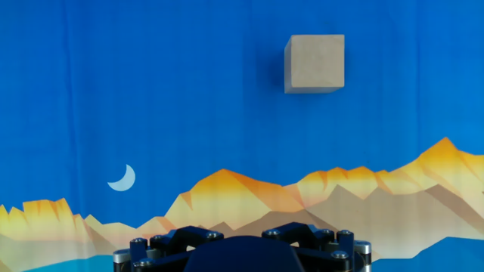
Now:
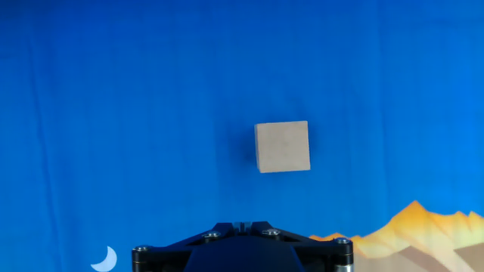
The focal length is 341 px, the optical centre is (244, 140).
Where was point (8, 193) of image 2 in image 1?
[27, 103]
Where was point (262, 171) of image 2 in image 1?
[292, 86]
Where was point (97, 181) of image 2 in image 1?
[119, 96]
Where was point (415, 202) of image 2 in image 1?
[445, 138]
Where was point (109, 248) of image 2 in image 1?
[128, 166]
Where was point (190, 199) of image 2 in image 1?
[214, 121]
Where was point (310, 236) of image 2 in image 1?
[335, 167]
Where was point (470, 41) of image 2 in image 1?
out of view
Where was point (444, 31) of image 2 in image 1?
out of view
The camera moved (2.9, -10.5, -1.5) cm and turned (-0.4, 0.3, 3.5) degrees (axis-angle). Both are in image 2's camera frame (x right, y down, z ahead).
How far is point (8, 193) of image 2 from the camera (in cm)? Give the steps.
In image 1: (27, 103)
Lens distortion: small
Corrected for the turn = (27, 103) rotated by (0.4, -0.3, -3.5) degrees = (22, 114)
Shift in y = 114 - 193 = -79 px
Pixels from centre = 114 - 140 = -26 px
Depth = (focal length * move down - pixels from centre * move ahead) / shift = (341 * (-10.5) - (-26) * (-1.5)) / (-79) = (-3580.5 - 39) / (-79) = -3619.5 / (-79) = 45.8 cm
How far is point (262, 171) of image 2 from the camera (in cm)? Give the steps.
In image 1: (292, 86)
Lens distortion: small
Corrected for the turn = (292, 86) rotated by (0.4, -0.3, -3.5) degrees = (287, 81)
Shift in y = 81 - 171 = -90 px
Pixels from centre = 81 - 140 = -59 px
Depth = (focal length * move down - pixels from centre * move ahead) / shift = (341 * (-10.5) - (-59) * (-1.5)) / (-90) = (-3580.5 - 88.5) / (-90) = -3669 / (-90) = 40.8 cm
